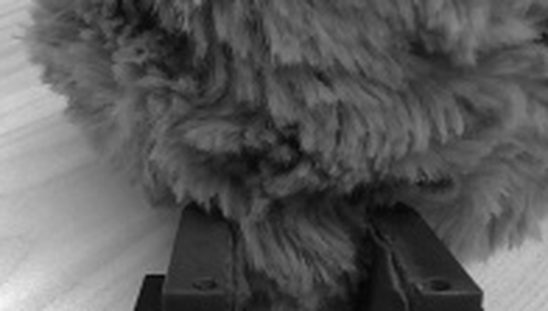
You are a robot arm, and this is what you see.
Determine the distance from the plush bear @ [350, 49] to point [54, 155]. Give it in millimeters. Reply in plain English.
That's roughly 92 mm.
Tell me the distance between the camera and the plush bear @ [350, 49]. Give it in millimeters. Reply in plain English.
96 mm or so.
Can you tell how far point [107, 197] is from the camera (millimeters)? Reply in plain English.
Close to 148 mm.
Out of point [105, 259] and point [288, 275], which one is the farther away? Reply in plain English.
Point [105, 259] is further away.
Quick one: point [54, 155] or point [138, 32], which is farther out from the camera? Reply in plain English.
My answer is point [54, 155].
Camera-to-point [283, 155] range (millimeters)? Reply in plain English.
Close to 87 mm.
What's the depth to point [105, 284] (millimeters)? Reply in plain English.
130 mm or so.
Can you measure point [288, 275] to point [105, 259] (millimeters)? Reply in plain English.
Around 60 mm.
